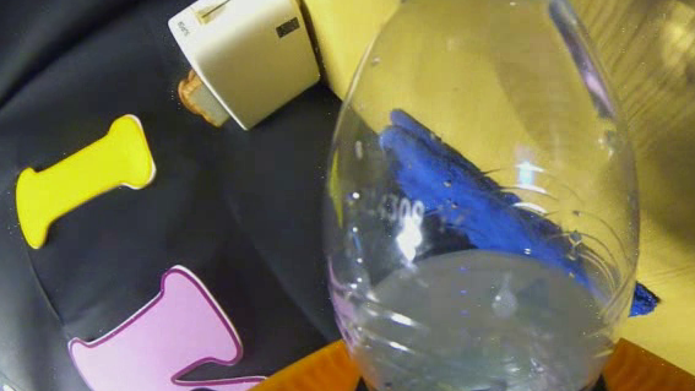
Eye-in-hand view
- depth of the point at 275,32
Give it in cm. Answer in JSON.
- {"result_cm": 41.7}
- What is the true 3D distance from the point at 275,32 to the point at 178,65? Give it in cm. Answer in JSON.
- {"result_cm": 17.9}
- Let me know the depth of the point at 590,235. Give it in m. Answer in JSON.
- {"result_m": 0.066}
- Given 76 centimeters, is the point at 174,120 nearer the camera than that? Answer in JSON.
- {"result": true}
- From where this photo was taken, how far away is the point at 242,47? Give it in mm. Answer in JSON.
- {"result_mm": 404}
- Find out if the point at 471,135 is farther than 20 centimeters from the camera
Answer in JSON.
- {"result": false}
